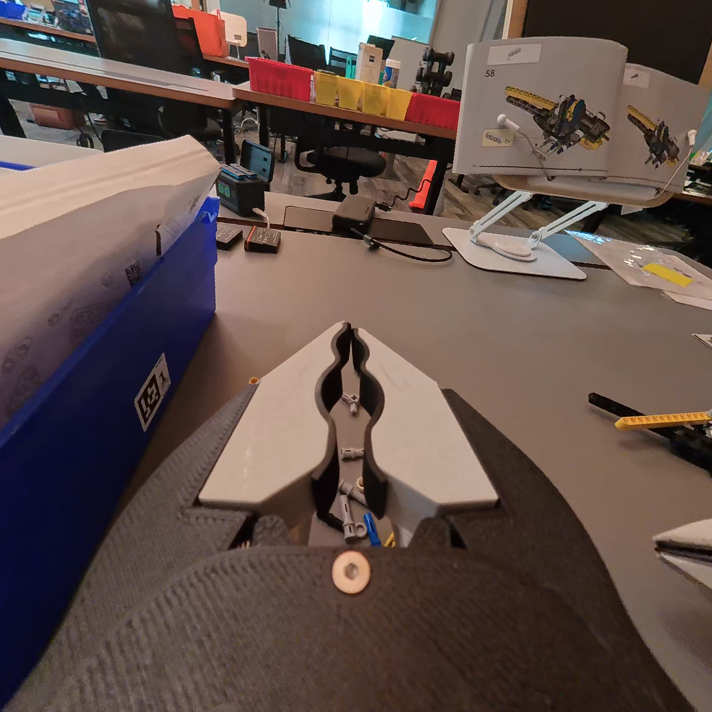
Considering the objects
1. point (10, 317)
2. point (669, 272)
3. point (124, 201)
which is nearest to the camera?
point (10, 317)

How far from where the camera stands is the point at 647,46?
376mm

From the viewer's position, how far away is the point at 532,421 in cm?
26.8

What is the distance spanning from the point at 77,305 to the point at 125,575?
119 mm

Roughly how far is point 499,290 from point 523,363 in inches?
6.41

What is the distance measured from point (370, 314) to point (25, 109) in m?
5.216

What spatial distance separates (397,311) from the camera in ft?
1.192

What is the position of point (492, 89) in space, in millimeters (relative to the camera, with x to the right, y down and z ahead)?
(155, -300, 355)

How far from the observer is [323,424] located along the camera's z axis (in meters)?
0.082

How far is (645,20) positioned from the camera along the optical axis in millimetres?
370

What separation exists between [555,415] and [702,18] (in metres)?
0.552

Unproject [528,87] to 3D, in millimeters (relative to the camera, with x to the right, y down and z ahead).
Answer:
(192, -298, 350)

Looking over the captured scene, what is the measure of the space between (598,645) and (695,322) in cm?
65.6

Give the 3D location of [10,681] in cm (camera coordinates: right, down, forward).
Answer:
(-12.0, 11.3, 11.0)

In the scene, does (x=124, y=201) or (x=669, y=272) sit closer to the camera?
(x=124, y=201)

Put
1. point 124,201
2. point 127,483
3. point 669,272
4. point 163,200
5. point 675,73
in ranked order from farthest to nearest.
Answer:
point 669,272 → point 675,73 → point 127,483 → point 163,200 → point 124,201

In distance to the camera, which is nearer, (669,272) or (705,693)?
(705,693)

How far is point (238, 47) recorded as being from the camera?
11.566 feet

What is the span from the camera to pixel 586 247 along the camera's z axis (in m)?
0.676

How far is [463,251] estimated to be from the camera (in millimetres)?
531

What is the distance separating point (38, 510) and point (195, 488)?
87 mm

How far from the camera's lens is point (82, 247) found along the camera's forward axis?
0.391 feet
